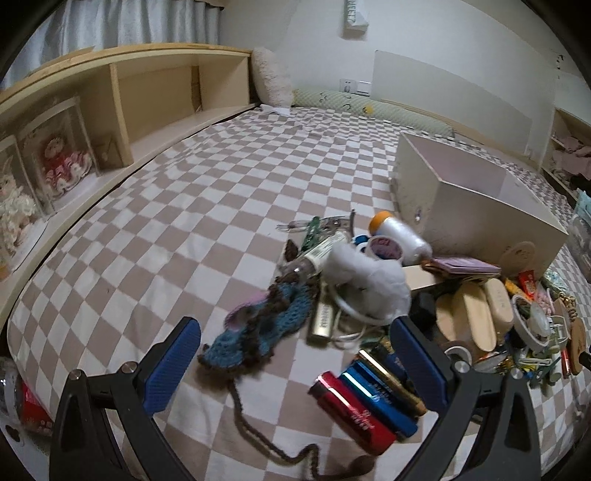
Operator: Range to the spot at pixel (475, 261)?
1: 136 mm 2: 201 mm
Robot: 2
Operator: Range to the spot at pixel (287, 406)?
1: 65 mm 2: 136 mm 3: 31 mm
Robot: 2
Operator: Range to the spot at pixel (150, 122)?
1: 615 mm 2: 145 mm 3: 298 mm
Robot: 1
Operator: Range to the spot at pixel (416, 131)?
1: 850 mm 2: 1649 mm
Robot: 1
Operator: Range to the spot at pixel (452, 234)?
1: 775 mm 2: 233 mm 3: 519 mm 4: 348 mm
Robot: 2
